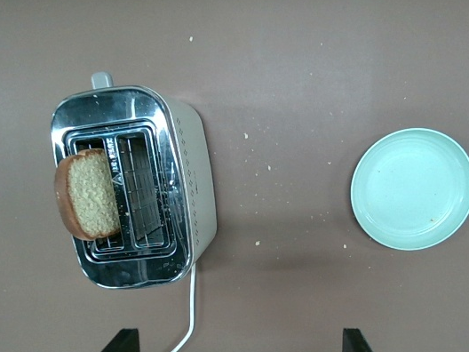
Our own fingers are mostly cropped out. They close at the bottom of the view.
To bring the jaws onto the toaster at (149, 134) vertically in the wrist view, the gripper should travel 12.4cm up.
Depth-wise, along the approach, the toaster lies in front of the fingers by 24.8cm.
To bring the tool in line with the bread slice, nudge it left.
The fingertips would draw even with the bread slice after a forward move of 23.2cm.
